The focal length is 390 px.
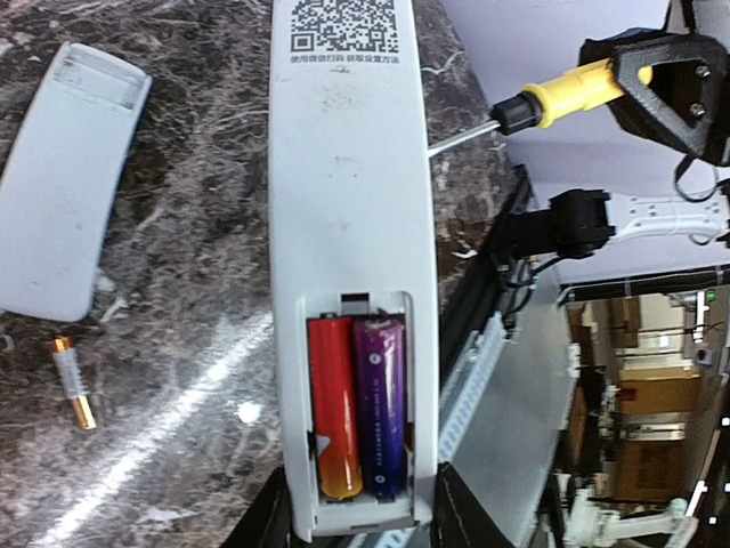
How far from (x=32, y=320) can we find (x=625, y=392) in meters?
5.332

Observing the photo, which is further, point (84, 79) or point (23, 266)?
point (84, 79)

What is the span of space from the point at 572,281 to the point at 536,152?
289 millimetres

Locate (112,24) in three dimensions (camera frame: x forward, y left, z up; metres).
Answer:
(0.162, 0.139, 0.143)

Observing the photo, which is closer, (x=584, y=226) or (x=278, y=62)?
(x=278, y=62)

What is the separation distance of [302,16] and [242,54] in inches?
7.58

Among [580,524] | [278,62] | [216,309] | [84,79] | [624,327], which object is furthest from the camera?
[624,327]

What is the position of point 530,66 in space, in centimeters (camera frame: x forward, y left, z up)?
(54.4, -29.3, 34.7)

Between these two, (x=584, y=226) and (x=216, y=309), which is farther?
(x=584, y=226)

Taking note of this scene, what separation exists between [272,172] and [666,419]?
540.5cm

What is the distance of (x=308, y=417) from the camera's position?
7.9cm

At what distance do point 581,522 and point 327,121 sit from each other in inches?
41.38

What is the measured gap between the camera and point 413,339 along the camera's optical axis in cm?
8.0

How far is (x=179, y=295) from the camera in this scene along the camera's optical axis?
0.190m

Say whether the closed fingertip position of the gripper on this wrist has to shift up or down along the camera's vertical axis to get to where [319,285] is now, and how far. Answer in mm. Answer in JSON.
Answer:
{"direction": "up", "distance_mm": 52}

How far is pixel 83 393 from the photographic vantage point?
0.139 meters

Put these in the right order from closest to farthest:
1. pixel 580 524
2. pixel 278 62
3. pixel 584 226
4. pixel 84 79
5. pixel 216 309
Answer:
pixel 278 62, pixel 84 79, pixel 216 309, pixel 584 226, pixel 580 524

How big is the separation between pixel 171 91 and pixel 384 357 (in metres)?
0.201

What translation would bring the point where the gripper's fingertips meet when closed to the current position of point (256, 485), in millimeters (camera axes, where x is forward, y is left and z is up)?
(114, 62, -72)

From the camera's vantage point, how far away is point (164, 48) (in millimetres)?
188

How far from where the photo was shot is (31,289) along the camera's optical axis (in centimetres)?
12.0

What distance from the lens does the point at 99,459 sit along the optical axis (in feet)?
0.473

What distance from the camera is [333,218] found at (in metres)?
0.077

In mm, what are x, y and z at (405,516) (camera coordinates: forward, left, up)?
(81, -12, -57)

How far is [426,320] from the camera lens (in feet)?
0.263

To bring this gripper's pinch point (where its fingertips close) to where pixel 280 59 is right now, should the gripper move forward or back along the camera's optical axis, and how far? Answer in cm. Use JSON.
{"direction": "back", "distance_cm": 1.7}

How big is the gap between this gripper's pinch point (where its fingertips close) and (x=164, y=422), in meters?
0.129
